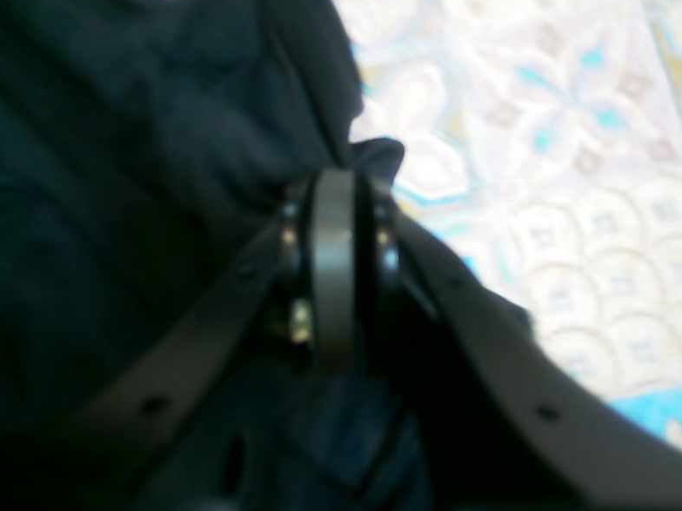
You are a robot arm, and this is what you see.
I'd like the distance from the camera to the spot at pixel (10, 377). ~185mm
Find the depth of the cloth at (8, 165). ~195mm
Is it more than 99mm from the camera to the spot at pixel (568, 99)? Return a boolean. True
From where this photo was taken, how far away is the spot at pixel (124, 152)? ~194mm
Less than 300mm from the camera: is that where the spot at pixel (575, 70) is? Return a boolean. True
What is the depth value of the spot at pixel (178, 45)? ~197mm
Let me know the depth of the spot at pixel (674, 393). ~198mm
